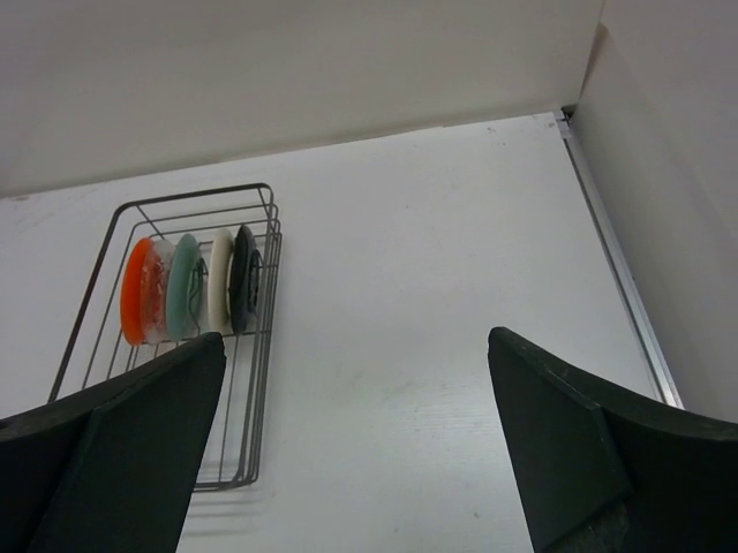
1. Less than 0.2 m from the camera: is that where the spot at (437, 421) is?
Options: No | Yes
No
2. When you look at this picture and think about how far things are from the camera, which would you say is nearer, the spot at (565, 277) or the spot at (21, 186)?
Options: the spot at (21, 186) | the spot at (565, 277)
the spot at (565, 277)
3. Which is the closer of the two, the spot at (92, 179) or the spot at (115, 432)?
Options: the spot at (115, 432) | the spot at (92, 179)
the spot at (115, 432)
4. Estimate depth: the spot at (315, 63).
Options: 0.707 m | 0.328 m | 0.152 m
0.707 m
